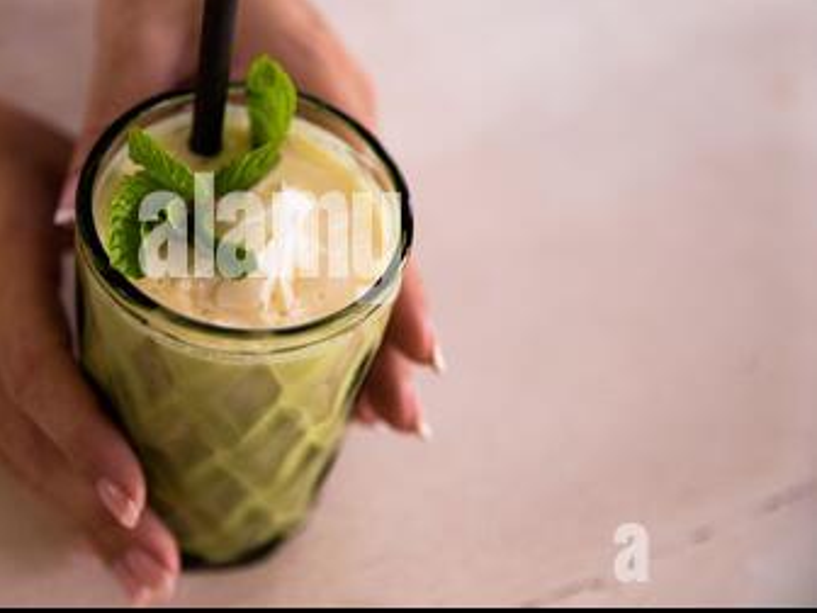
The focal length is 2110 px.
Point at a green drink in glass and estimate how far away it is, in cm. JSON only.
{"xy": [237, 336], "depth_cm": 51.1}
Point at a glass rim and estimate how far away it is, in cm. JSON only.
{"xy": [203, 324], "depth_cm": 51.1}
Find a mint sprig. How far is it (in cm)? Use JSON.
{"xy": [183, 178], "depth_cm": 52.4}
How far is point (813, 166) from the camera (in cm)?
72.8
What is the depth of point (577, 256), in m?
0.689
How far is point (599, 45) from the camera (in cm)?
75.6
